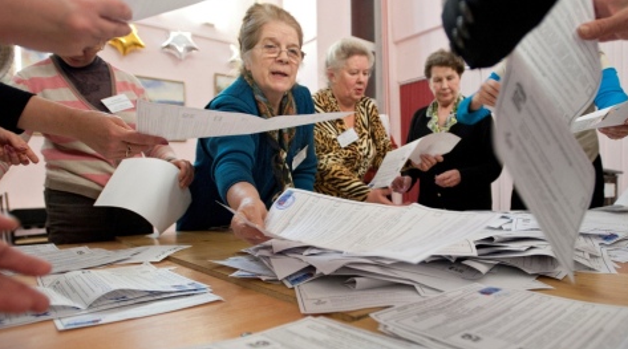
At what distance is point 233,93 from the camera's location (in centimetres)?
129

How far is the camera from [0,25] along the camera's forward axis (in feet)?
1.18

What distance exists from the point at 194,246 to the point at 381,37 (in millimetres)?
4733

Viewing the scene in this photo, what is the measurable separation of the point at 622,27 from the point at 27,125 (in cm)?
99

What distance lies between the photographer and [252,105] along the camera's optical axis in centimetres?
129

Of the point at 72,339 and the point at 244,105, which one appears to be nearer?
the point at 72,339

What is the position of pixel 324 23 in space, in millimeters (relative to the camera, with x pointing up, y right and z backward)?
(1579, 119, -4397)

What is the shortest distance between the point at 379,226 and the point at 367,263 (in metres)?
0.10

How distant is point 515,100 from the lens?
37cm

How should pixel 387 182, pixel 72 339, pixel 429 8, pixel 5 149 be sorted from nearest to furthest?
1. pixel 72 339
2. pixel 5 149
3. pixel 387 182
4. pixel 429 8

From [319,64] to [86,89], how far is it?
10.1 ft

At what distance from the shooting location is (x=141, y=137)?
2.98ft

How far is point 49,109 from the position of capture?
0.86 m

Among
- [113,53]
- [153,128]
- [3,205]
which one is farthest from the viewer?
[113,53]

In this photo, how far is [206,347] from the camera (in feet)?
1.30

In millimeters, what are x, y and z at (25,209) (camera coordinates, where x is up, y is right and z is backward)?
(-233, -1969, -3151)

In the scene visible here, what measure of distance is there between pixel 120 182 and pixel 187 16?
3.64m

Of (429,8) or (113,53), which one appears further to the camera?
(429,8)

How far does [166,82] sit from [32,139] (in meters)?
1.23

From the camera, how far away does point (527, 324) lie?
40 cm

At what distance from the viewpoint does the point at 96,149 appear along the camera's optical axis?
930 mm

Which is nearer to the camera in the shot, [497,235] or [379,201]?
[497,235]

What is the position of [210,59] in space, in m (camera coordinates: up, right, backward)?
(1.20, -1.06, -4.50)
